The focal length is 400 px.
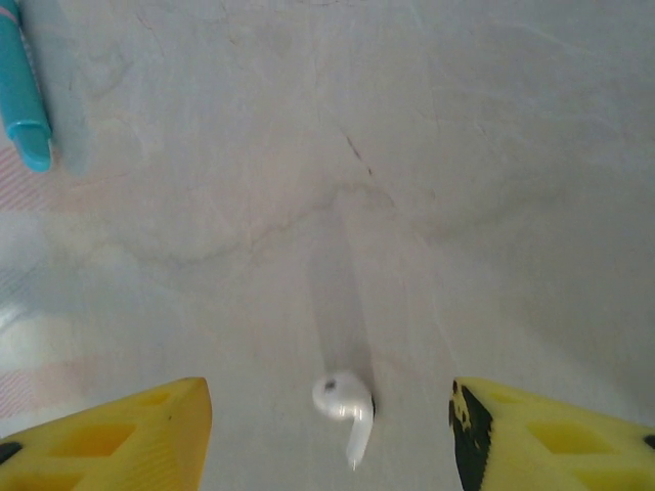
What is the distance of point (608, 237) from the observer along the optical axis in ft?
0.315

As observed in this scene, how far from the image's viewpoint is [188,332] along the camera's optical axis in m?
0.216

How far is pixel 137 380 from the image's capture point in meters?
0.256

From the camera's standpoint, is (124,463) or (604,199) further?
(604,199)

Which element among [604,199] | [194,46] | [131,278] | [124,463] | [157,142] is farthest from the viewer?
[131,278]

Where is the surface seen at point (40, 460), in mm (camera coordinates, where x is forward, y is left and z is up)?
(59, 42, -32)

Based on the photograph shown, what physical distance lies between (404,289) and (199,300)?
12.0 centimetres

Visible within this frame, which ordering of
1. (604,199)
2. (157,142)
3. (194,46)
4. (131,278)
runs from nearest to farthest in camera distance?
(604,199)
(194,46)
(157,142)
(131,278)

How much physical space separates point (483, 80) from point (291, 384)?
0.430 feet

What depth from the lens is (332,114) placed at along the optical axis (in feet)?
0.490

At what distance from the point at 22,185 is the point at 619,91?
49.9 centimetres

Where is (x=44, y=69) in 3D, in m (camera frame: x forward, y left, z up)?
(0.357, 0.249, 0.160)

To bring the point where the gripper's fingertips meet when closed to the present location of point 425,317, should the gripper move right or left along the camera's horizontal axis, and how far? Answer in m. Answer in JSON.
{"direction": "right", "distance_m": 0.031}

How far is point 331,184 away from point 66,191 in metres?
0.283

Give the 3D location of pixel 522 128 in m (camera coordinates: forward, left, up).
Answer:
(0.108, -0.054, 0.032)

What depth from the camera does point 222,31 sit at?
0.191 m

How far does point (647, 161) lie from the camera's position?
0.091 m

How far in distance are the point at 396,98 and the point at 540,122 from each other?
0.046 m

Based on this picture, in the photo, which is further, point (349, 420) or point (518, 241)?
point (349, 420)

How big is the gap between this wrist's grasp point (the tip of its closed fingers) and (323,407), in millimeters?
62

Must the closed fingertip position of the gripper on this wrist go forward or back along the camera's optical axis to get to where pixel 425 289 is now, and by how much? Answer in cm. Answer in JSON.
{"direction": "forward", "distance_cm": 3.4}

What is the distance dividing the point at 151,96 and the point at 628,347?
25.0cm

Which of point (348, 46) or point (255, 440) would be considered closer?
point (348, 46)

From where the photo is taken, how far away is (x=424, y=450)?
129mm

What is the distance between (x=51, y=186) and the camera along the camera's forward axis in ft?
1.161

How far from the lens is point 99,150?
0.285m

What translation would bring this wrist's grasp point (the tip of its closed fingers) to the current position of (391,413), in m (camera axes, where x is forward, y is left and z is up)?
(0.043, -0.022, -0.022)
